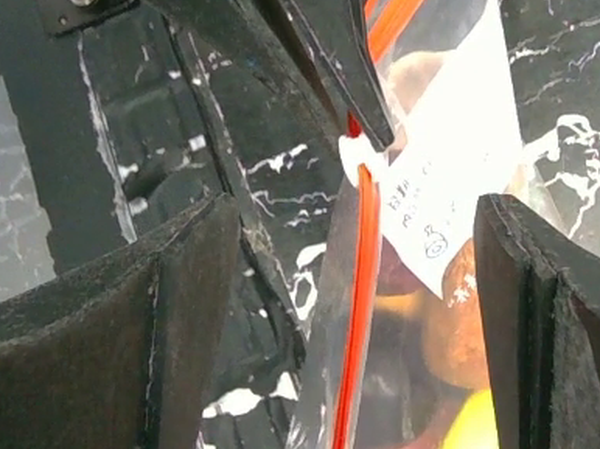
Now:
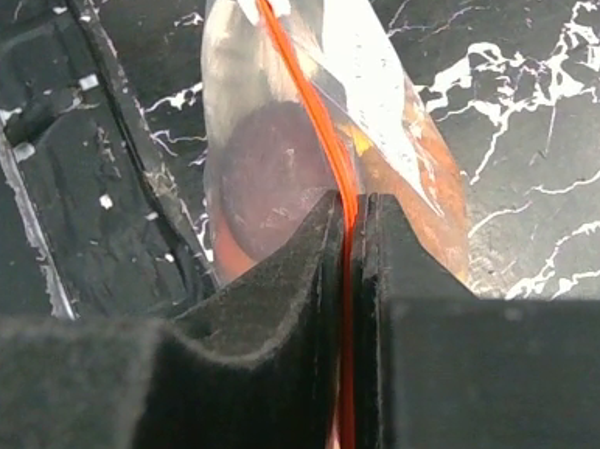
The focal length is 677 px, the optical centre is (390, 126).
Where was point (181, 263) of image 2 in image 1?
[273, 319]
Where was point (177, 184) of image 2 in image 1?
[273, 242]
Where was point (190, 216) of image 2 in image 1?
[283, 274]
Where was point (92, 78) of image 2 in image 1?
[200, 139]
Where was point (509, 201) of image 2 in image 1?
hidden
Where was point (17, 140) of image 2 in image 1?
[133, 195]
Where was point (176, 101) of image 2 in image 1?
[275, 164]
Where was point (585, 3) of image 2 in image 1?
out of view
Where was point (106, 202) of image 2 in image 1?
hidden
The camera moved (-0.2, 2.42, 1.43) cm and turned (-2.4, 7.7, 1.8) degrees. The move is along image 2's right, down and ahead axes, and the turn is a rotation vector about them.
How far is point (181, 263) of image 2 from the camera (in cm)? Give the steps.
In image 1: (273, 319)
Lens distortion: small
With the camera's turn undone = (273, 319) rotated by (2.4, -7.7, -1.8) degrees = (184, 299)
Parallax in y = 299 - 263 = 36 px
Pixels from centre = 299 - 126 = 173 px
Depth = (focal length · move down - pixels from centre · move ahead) / parallax = (677 · 2.42 - 173 · 1.43) / 36 = (1638.34 - 247.39) / 36 = 1390.95 / 36 = 38.6 cm
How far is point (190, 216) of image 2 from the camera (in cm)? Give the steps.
In image 1: (283, 274)
Lens distortion: small
With the camera's turn undone = (283, 274) rotated by (2.4, -7.7, -1.8) degrees = (193, 253)
Parallax in y = 253 - 216 = 37 px
Pixels from centre = 253 - 126 = 127 px
Depth = (focal length · move down - pixels from centre · move ahead) / parallax = (677 · 2.42 - 127 · 1.43) / 37 = (1638.34 - 181.61) / 37 = 1456.73 / 37 = 39.4 cm
